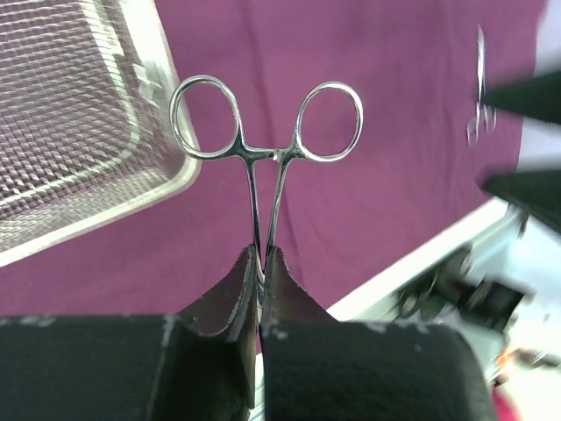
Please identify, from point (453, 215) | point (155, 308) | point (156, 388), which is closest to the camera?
point (156, 388)

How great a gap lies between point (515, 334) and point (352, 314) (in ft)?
0.741

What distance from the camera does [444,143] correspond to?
0.515m

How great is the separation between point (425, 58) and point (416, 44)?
0.085 ft

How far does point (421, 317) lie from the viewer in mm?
641

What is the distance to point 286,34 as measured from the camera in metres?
0.330

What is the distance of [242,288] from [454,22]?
0.504 metres

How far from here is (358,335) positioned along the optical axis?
1.28 inches

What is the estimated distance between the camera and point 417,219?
21.17 inches

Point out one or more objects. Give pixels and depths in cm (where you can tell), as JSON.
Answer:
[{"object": "tray", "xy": [70, 123], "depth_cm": 25.6}, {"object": "slim steel instrument", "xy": [266, 154]}]

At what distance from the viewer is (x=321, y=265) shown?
453 millimetres

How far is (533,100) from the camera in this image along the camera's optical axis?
213mm

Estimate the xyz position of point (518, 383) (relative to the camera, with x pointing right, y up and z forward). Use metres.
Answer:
(0.949, -0.669, 1.348)

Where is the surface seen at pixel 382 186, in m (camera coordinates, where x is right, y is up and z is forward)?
(0.141, 0.038, 0.469)

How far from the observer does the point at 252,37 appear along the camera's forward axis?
31.3cm

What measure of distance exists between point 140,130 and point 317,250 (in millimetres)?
256

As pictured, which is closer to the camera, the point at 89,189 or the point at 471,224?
the point at 89,189

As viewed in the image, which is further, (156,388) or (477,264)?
(477,264)
